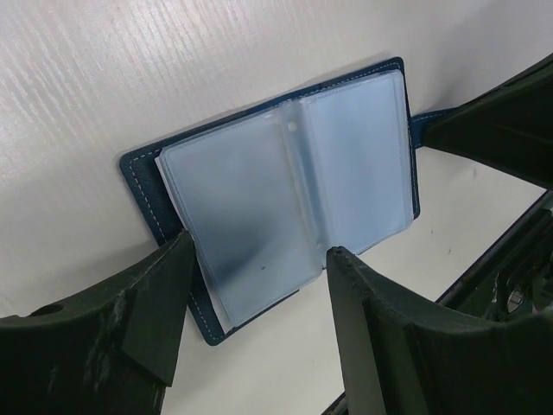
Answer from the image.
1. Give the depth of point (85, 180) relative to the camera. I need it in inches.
5.1
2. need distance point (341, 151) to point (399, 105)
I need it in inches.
1.8
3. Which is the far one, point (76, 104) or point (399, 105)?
point (399, 105)
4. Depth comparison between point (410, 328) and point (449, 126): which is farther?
point (449, 126)
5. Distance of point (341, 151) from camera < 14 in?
Yep
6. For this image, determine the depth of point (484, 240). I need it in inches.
12.0
